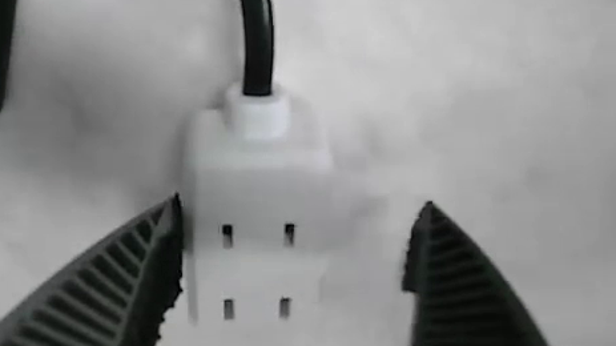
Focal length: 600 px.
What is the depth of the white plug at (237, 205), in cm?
11.7
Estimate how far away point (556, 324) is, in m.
0.17
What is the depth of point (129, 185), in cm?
14.2
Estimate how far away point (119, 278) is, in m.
0.10
